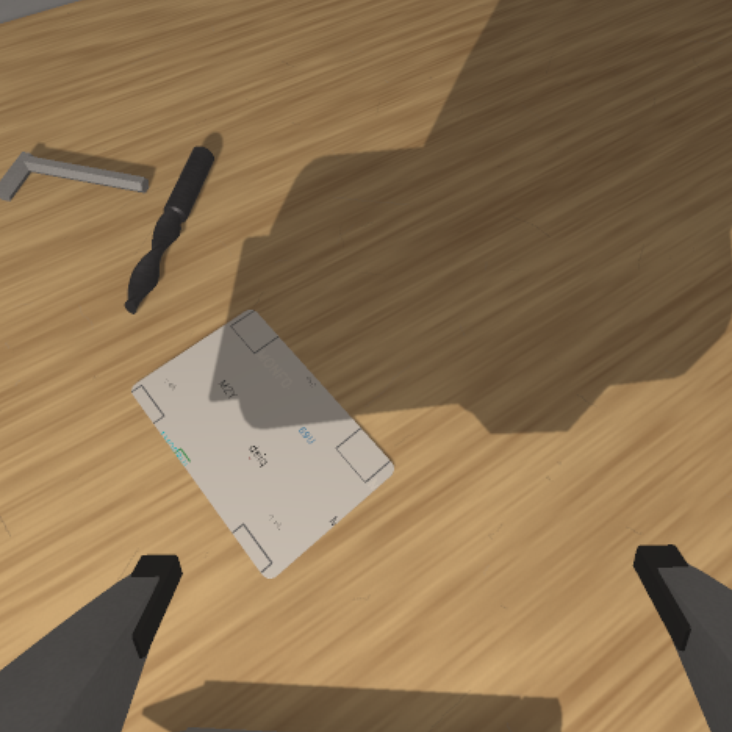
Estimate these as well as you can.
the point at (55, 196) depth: 9.1 inches
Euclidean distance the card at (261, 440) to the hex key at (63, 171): 6.2 inches
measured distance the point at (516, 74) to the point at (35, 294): 10.1 inches
